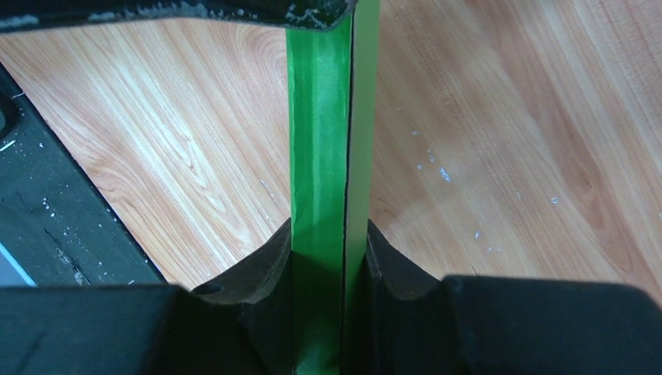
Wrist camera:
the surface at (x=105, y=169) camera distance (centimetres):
23.2
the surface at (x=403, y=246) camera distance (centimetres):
19.3
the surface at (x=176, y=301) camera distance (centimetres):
3.6
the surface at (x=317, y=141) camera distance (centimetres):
9.2
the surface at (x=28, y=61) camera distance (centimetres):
21.9
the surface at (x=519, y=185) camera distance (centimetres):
16.7
